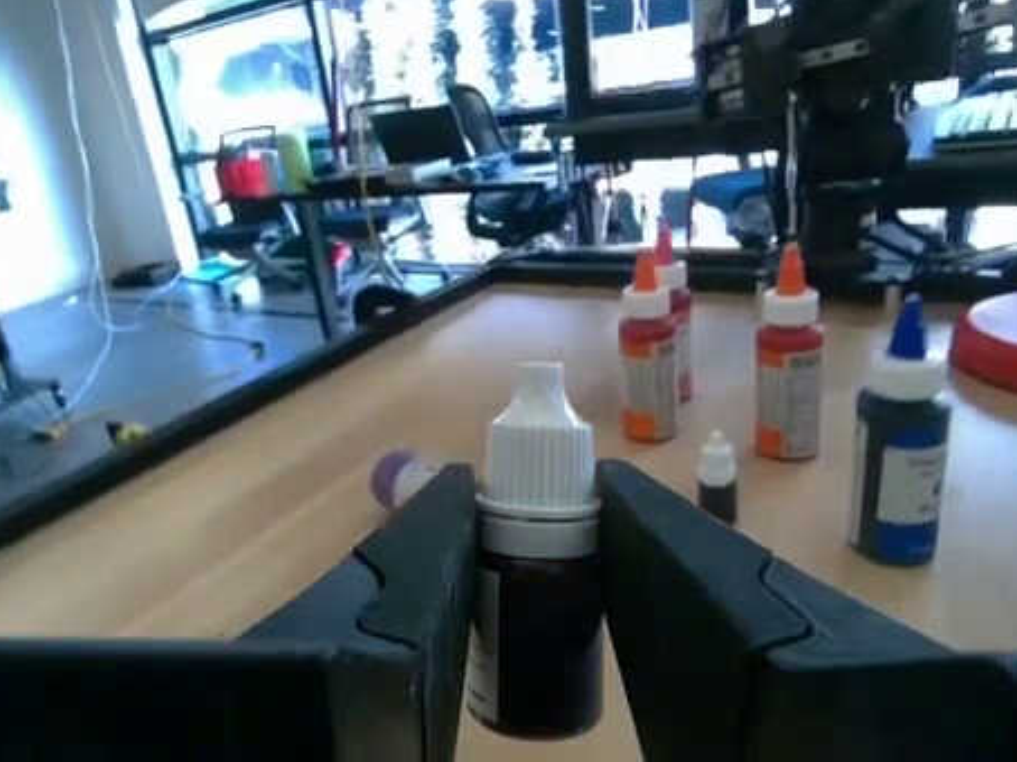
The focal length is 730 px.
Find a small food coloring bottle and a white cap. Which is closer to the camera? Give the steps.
Small food coloring bottle: at (789, 335), depth: about 38.9 cm
White cap: at (540, 435), depth: about 9.5 cm
Depths: 9.5 < 38.9
Answer: white cap
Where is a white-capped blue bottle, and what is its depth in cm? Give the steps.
Pixel: (903, 417)
Opposite edges: (894, 563), (909, 296)
Apparent span = sqrt((909 - 894)^2 + (563 - 296)^2) = 267 px
True span: about 11.8 cm
Distance from the camera = focal length * true span / apparent span = 730 * 11.8 / 267 = 32.3 cm
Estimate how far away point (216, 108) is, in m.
4.688
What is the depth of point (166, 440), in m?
0.543
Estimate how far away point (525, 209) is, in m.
2.629
